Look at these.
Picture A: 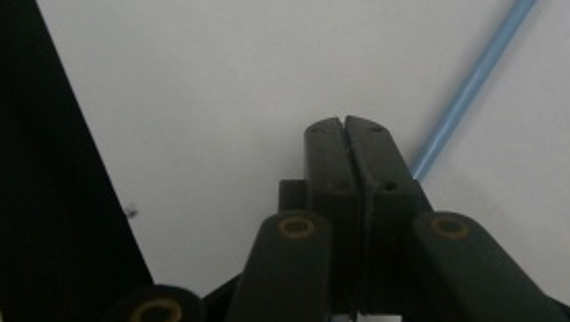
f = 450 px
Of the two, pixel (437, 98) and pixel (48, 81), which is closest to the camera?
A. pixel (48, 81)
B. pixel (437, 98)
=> B. pixel (437, 98)
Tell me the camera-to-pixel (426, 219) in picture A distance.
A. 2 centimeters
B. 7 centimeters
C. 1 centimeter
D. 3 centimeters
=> B. 7 centimeters
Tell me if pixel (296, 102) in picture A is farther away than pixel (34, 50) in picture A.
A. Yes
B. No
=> B. No
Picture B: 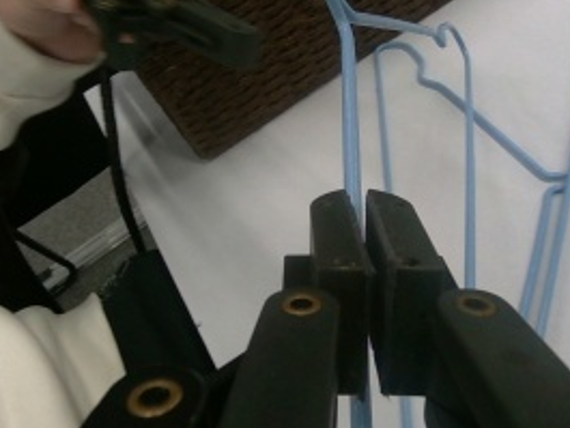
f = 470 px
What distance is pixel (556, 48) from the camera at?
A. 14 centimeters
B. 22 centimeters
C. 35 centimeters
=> C. 35 centimeters
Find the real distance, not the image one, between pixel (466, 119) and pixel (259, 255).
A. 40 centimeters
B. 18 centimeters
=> B. 18 centimeters
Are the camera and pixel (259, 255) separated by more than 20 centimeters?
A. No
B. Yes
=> B. Yes
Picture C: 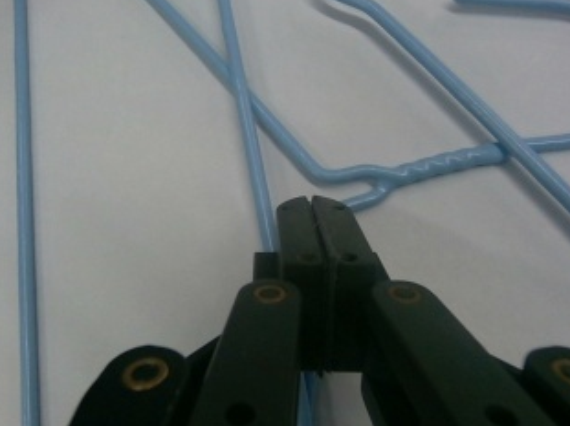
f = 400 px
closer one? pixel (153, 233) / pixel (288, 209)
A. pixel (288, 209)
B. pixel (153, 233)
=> A. pixel (288, 209)
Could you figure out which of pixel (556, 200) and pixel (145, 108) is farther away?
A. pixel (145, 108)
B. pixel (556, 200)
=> A. pixel (145, 108)
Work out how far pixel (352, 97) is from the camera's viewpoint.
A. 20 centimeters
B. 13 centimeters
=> B. 13 centimeters
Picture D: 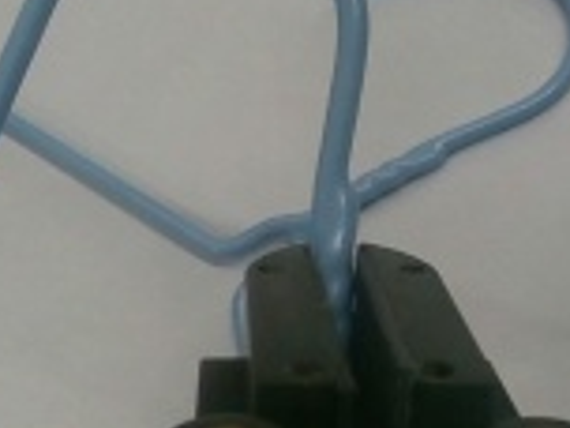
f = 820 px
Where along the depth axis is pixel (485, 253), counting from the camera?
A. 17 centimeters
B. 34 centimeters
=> A. 17 centimeters
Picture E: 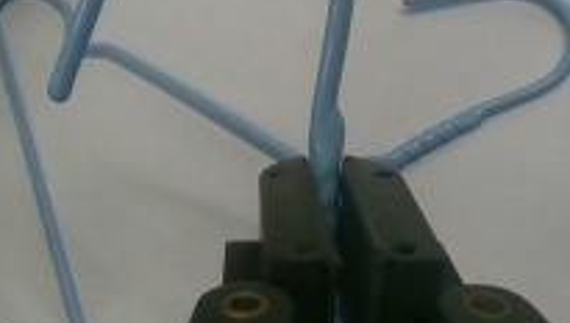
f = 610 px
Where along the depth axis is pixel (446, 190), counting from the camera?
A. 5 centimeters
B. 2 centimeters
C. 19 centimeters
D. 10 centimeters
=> C. 19 centimeters
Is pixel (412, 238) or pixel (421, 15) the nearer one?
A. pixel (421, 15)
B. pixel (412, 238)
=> B. pixel (412, 238)
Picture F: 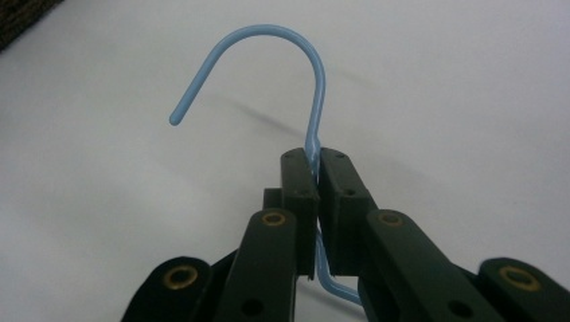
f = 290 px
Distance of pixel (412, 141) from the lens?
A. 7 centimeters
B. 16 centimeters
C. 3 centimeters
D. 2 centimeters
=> B. 16 centimeters
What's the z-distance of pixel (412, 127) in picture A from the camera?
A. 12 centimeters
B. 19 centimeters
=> A. 12 centimeters
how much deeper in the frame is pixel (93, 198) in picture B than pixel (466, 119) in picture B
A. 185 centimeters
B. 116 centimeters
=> B. 116 centimeters
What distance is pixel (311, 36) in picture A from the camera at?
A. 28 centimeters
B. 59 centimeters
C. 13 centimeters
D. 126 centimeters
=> C. 13 centimeters
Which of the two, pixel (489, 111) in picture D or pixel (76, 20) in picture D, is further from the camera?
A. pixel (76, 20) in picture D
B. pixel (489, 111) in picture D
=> A. pixel (76, 20) in picture D
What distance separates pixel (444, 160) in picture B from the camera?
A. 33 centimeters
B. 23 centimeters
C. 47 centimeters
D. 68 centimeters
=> A. 33 centimeters
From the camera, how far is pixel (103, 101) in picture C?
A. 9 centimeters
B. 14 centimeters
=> B. 14 centimeters
